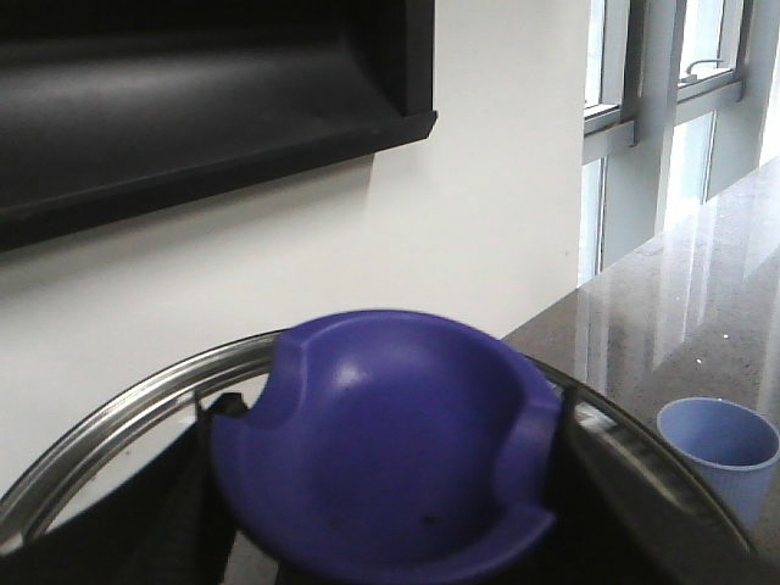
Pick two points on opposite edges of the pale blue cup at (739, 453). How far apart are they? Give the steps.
Actual size ≈ 8.4 cm
Edges: (688, 399), (768, 484)
Size in the image = √((768 − 688)² + (484 − 399)²) = 117 px
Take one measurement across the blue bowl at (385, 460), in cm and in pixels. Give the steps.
Actual size ≈ 5.5 cm
Edges: (212, 447), (550, 447)
Size in the image = 550 − 212 = 338 px
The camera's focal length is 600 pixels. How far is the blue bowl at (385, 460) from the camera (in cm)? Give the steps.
Distance = focal length × actual size ÷ size in the image = 600 × 5.5 ÷ 338 = 9.8 cm
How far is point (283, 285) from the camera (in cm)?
52.6
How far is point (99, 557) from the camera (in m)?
0.070
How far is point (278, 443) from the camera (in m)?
0.103
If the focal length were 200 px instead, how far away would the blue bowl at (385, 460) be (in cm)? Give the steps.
Distance = focal length × actual size ÷ size in the image = 200 × 5.5 ÷ 338 = 3.3 cm
